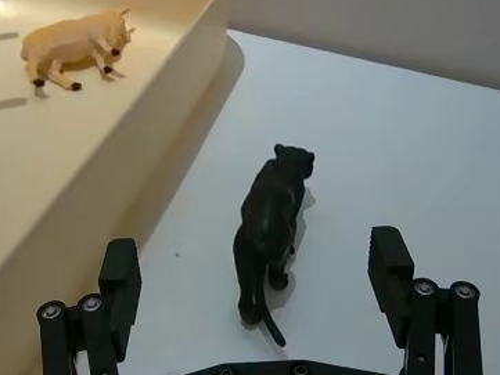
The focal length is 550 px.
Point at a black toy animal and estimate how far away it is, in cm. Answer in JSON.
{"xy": [265, 234], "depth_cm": 23.0}
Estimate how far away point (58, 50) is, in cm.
38.0
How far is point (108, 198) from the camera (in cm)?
25.6
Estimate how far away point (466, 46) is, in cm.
39.6
